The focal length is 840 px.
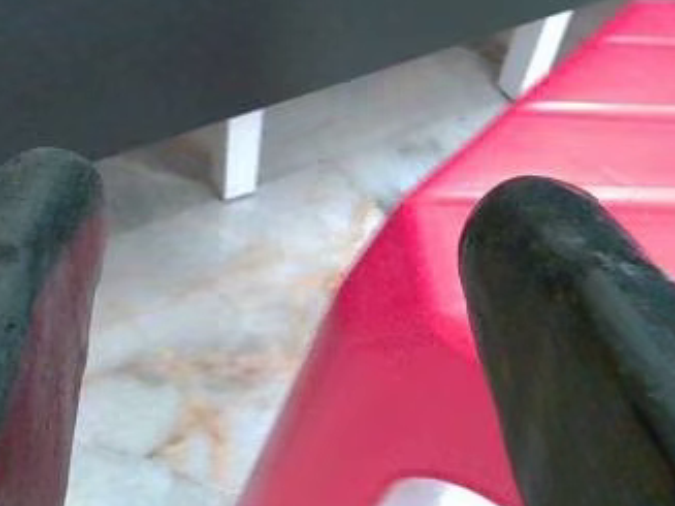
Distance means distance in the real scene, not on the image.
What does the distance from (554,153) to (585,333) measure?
10.60 inches

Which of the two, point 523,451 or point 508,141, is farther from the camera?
point 508,141

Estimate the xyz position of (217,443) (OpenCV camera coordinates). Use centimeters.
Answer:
(-10.5, 16.4, 73.5)

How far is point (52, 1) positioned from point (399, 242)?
11.82 inches

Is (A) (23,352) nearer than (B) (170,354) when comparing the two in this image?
Yes

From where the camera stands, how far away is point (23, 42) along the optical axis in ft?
1.59

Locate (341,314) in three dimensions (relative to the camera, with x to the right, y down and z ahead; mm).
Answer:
(1, 23, 315)

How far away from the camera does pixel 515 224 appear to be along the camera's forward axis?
0.09 m

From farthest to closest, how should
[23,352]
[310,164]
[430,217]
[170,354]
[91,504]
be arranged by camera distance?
[310,164] → [170,354] → [91,504] → [430,217] → [23,352]

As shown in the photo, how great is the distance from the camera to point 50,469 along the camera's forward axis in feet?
0.25

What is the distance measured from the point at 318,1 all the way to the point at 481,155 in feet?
1.06

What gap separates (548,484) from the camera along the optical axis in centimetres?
8.5

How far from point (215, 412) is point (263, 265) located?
169mm

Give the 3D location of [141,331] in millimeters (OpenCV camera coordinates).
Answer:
(-188, 75, 790)

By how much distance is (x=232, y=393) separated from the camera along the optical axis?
767 mm

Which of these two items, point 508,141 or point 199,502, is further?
point 199,502

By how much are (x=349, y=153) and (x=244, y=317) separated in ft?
0.84

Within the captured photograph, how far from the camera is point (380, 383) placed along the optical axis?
30.8cm

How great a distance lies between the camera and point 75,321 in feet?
0.28

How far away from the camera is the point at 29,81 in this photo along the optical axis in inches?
20.02

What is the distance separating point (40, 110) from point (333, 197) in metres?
0.44

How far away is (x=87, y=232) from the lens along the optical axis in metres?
0.09

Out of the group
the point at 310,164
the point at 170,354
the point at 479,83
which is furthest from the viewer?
the point at 479,83
